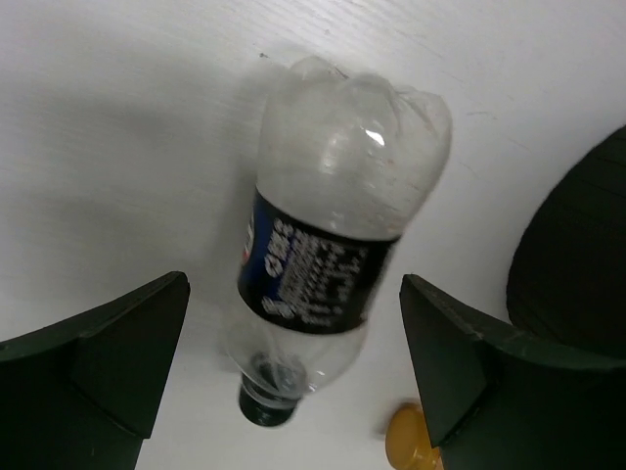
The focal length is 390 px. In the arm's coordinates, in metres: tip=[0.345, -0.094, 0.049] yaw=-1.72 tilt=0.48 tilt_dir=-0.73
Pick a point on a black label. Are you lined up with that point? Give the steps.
Black label: at (318, 264)
Where the gripper would land: (291, 281)
Gap right in the image ≈ 0.003 m
Gap up in the image ≈ 0.022 m
Image right, in the arm's axes = (cos(yaw), sin(yaw)) = (cos(-1.72), sin(-1.72)) = (-0.149, -0.989)
Image up, in the arm's axes = (-sin(yaw), cos(yaw)) = (0.989, -0.149)
Move = gap right × image right + gap up × image up = 0.003 × (-0.149, -0.989) + 0.022 × (0.989, -0.149) = (0.021, -0.006) m
New position = tip + move = (0.345, -0.094) + (0.021, -0.006) = (0.366, -0.100) m
Distance to move = √(0.021² + (-0.006)²) = 0.022 m
Lined up (within 0.02 m)? 0.022 ≥ 0.02, so no
